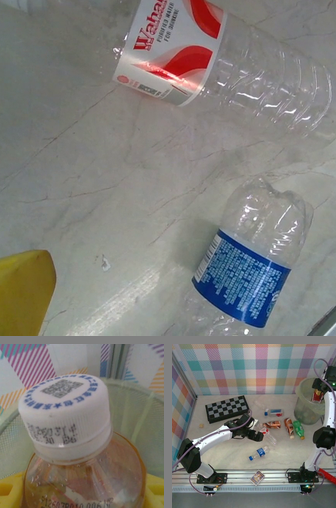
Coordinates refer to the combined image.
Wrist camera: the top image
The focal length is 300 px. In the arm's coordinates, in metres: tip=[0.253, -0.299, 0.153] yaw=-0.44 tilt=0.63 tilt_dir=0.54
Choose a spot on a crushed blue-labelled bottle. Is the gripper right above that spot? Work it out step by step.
Crushed blue-labelled bottle: pixel (250, 270)
Where the gripper would land: (134, 211)
Error right in the picture ≈ 0.062 m
Error up in the picture ≈ -0.033 m
Picture right, in the arm's axes = (cos(yaw), sin(yaw)) = (cos(-0.44), sin(-0.44)) = (0.905, -0.426)
Picture up, in the arm's axes = (-sin(yaw), cos(yaw)) = (0.426, 0.905)
Move = error right * picture right + error up * picture up = 0.062 * (0.905, -0.426) + (-0.033) * (0.426, 0.905) = (0.042, -0.056) m
New position = tip + move = (0.253, -0.299) + (0.042, -0.056) = (0.295, -0.355) m
Length of the move = sqrt(0.042^2 + (-0.056)^2) = 0.070 m
Lined up (within 0.02 m)? 0.070 >= 0.02, so no
